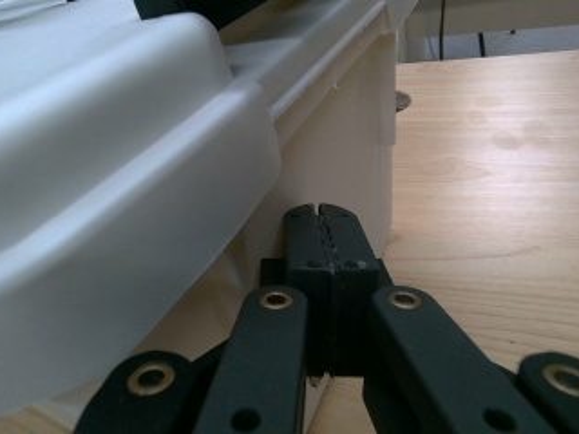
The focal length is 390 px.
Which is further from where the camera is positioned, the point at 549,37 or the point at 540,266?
the point at 549,37

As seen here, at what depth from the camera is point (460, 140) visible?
0.885 feet

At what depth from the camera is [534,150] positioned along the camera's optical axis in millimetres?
244

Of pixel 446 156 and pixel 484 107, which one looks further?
pixel 484 107

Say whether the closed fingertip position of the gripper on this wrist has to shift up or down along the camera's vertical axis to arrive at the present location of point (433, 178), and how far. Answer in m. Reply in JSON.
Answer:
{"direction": "up", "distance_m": 0.031}

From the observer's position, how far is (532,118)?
271 millimetres

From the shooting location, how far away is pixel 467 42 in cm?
161.2

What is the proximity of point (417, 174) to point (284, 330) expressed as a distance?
0.209 meters

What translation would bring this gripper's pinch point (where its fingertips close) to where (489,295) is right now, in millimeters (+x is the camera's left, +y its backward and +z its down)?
(-81, -62, 29)

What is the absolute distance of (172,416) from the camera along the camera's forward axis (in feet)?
0.167

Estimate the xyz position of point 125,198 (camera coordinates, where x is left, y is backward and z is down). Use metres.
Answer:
(0.022, -0.053, -0.003)

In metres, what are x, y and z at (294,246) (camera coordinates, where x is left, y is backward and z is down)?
(-0.001, -0.086, 0.006)

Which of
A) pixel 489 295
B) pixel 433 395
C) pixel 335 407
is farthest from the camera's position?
pixel 489 295

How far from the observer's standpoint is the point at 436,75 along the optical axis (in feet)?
1.165

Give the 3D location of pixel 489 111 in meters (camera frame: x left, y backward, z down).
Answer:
(-0.148, -0.291, -0.078)

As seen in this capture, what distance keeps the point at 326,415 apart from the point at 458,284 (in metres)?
0.085

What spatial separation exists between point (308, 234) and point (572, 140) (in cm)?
23.7

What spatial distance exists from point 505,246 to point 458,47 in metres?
1.637

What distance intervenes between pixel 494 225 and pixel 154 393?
0.197 m

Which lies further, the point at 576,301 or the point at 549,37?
the point at 549,37

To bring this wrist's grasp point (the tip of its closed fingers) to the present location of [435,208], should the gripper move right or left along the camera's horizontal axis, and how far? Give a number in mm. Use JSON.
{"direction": "right", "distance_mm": 75}

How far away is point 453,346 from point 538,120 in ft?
0.877

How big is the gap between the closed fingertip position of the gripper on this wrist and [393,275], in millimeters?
95

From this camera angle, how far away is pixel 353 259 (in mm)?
80

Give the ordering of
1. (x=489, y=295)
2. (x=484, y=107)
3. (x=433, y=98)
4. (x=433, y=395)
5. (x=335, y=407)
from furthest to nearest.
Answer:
(x=433, y=98) > (x=484, y=107) > (x=489, y=295) > (x=335, y=407) > (x=433, y=395)

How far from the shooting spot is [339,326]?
0.258 feet

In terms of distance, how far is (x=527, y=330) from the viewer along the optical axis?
0.522 ft
